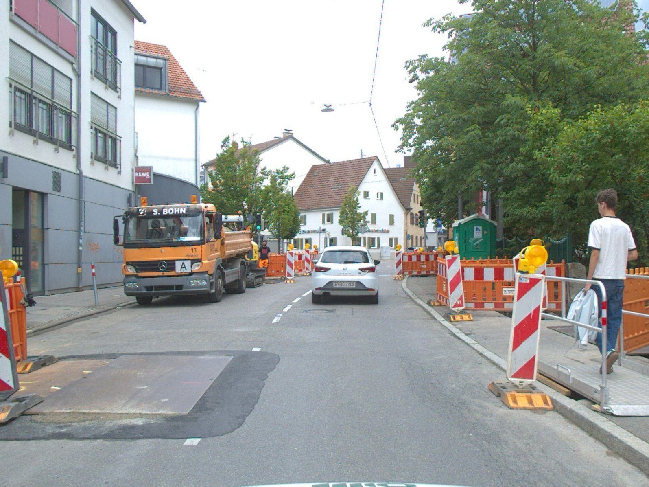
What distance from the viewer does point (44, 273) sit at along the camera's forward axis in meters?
19.0

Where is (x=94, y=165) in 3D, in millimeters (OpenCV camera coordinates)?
(-7843, -2526, 22487)

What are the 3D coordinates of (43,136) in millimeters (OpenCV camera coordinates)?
(-8146, -2962, 19124)

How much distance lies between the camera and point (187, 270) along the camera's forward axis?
16727mm

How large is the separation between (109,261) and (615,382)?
20.1 m

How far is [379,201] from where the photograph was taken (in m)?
72.5

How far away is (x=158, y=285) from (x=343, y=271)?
15.5ft

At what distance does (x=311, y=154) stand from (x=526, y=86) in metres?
61.2

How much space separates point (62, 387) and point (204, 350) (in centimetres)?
253

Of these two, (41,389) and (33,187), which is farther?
(33,187)

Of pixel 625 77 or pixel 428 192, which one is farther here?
pixel 428 192

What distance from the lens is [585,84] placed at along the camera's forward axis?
15922 mm

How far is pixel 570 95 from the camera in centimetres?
1633

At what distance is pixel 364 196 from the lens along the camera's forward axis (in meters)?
70.9

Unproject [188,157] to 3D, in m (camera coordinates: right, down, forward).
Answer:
(-8.50, -5.12, 41.21)

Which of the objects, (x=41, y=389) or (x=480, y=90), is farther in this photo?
(x=480, y=90)

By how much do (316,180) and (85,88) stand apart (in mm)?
55633

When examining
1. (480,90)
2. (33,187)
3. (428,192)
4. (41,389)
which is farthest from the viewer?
(428,192)

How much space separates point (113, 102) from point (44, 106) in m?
5.96

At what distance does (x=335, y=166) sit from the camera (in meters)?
76.2

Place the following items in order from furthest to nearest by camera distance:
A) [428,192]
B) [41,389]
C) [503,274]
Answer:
[428,192]
[503,274]
[41,389]

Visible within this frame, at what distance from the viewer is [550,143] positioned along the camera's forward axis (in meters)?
13.5

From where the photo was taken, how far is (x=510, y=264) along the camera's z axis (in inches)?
627
